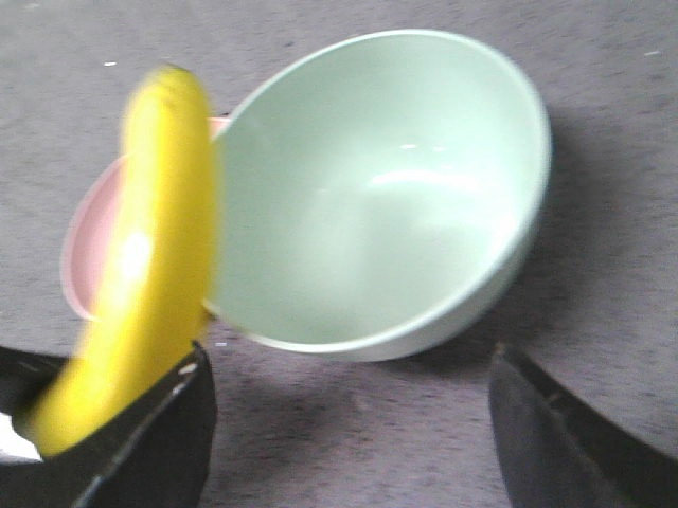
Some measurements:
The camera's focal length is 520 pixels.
Could you work out how far sideways the hand must move to line up with the banana? Round it. Reply in plain English. Answer: About 3 inches left.
Hey, is the hand aimed at the bowl @ column 385, row 179 to within about 0.61 inches? Return a boolean. Answer: false
How much distance separates the camera from the banana? Round it. Reply in plain English. Answer: The banana sits about 8 inches away.
how much further does the gripper need to advance to be level with the bowl @ column 385, row 179
Round it. Reply in plain English. Answer: Around 10 inches to go.
